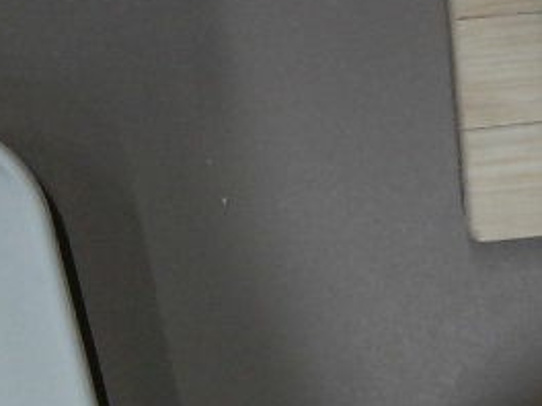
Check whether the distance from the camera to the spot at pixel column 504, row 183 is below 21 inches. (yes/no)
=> yes
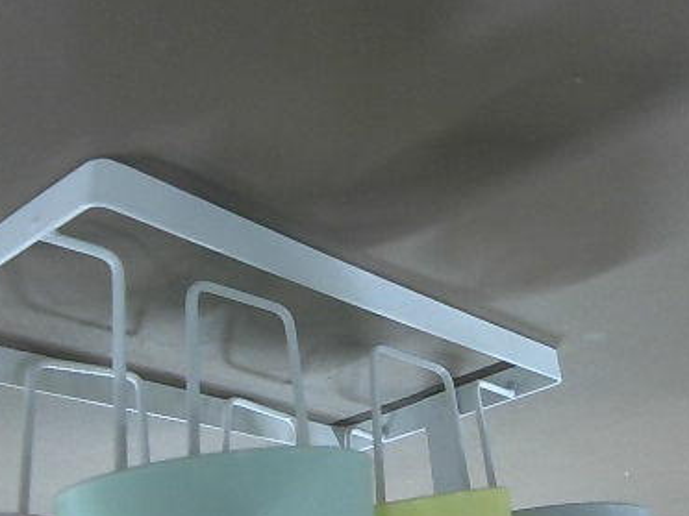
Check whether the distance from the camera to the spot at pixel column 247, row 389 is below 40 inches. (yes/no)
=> yes
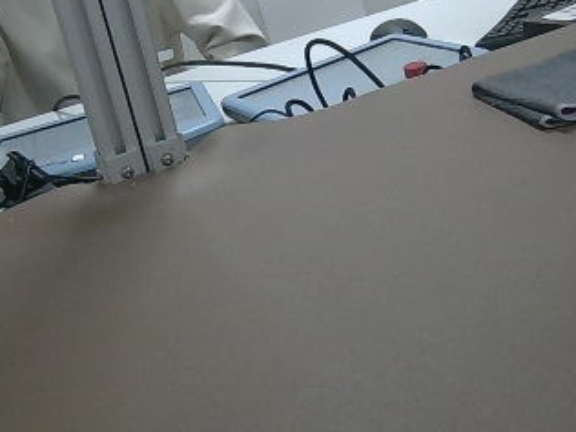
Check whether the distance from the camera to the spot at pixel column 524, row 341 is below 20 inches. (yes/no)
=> yes
